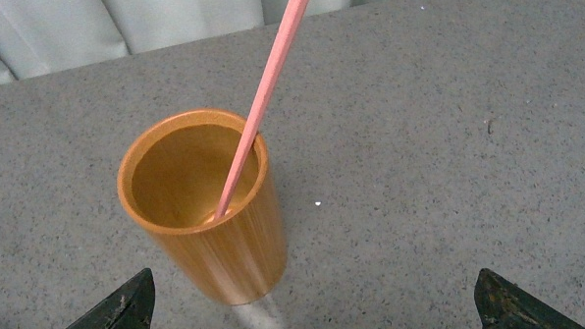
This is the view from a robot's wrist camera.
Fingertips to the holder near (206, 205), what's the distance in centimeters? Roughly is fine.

19 centimetres

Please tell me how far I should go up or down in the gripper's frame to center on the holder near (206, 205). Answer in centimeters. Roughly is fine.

down: 8 centimetres

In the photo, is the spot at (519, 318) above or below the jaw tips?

below

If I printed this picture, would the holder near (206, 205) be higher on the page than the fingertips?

yes

